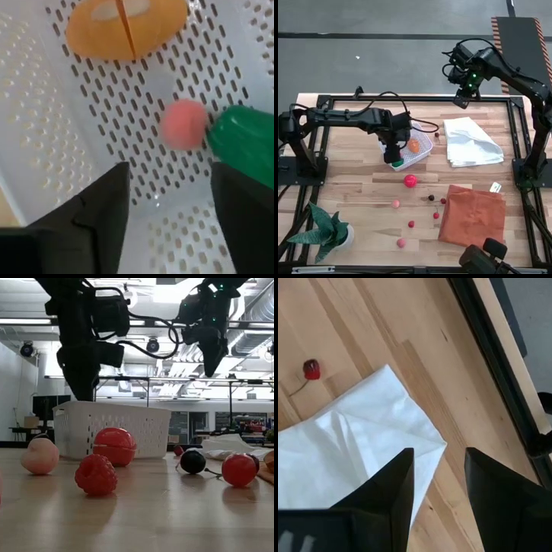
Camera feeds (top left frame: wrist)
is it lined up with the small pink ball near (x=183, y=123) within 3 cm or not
Yes

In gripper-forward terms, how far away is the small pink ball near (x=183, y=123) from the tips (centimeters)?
5.1

